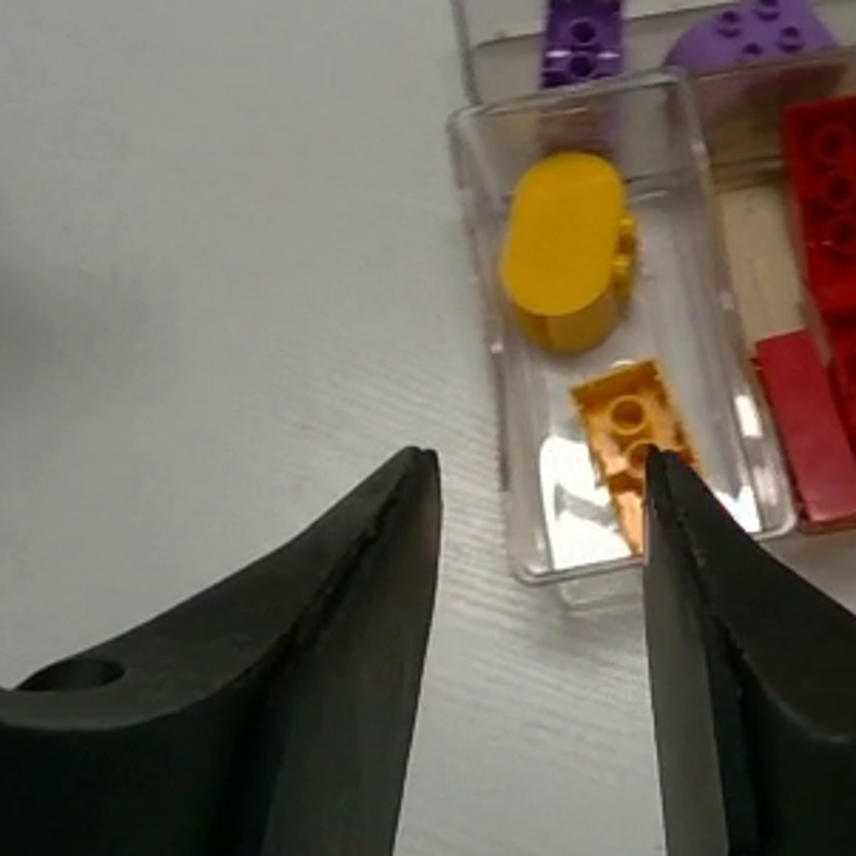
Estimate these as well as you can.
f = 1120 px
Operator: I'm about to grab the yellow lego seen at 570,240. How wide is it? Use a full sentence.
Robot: The yellow lego seen at 570,240 is roughly 4.5cm across.
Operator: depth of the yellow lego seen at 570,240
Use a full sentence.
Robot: The z-distance from the camera to the yellow lego seen at 570,240 is 38.0cm.
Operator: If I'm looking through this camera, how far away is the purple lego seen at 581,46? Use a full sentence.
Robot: The depth of the purple lego seen at 581,46 is 42.8cm.
